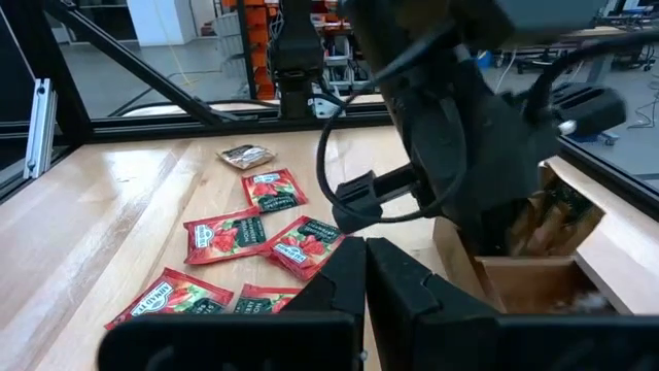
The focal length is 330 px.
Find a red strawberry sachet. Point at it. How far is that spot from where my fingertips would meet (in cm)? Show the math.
Where the fingertips would meet: at (363, 243), depth ≈ 10.9 cm
Red strawberry sachet: at (273, 192), depth ≈ 39.1 cm
Forward = object depth - fingertip depth = 39.1 - 10.9 = 28.2 cm
Right of the fingertips ≈ -7.8 cm
Down from the fingertips ≈ -1.2 cm
Straight-line distance = √(forward² + right² + down²) = √(28.2² + (-7.8)² + (-1.2)²) = 29.3 cm
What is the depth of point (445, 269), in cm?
28.5
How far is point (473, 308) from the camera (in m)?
0.059
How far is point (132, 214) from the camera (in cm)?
37.0
